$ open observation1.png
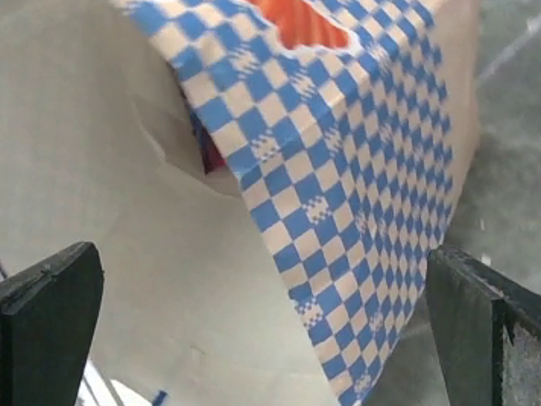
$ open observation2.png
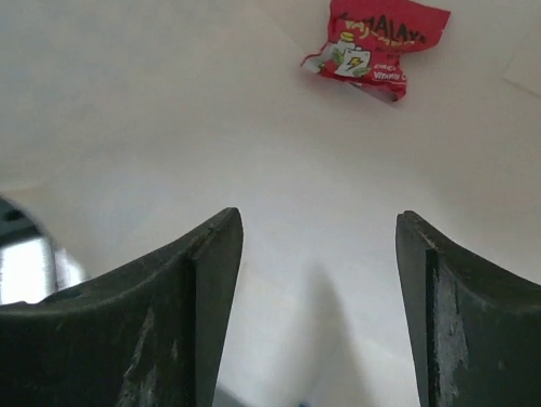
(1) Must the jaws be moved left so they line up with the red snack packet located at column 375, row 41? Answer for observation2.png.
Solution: No.
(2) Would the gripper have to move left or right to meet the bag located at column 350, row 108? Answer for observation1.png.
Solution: Right.
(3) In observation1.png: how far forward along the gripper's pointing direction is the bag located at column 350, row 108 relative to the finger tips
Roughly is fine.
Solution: 123 millimetres.
